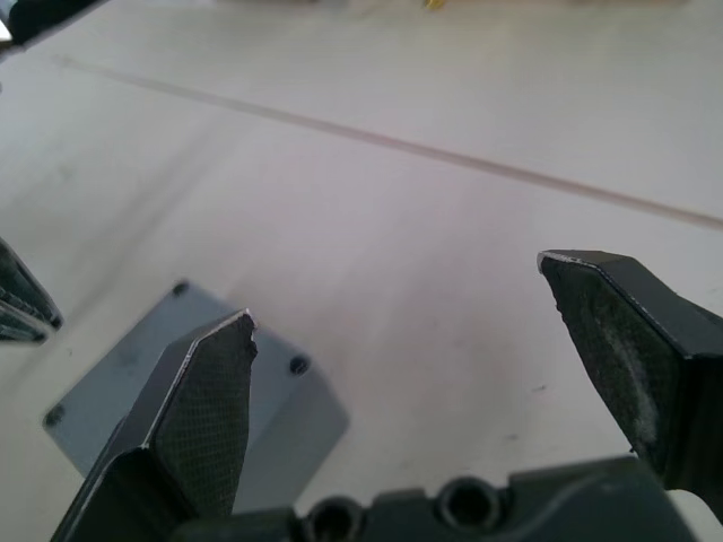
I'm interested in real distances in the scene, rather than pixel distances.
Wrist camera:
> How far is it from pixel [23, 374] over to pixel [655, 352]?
Around 230 millimeters, point to point.
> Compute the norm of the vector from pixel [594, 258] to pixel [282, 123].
Just about 257 millimeters.
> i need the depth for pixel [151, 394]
Somewhere near 69 millimeters.
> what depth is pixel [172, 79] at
About 366 millimeters from the camera.
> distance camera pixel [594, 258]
It's roughly 85 millimeters from the lens.
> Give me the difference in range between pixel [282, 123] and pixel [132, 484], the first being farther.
About 241 millimeters.
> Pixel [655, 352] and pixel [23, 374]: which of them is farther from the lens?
It's pixel [23, 374].
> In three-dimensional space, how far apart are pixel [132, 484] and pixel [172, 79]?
I'd say 380 millimeters.
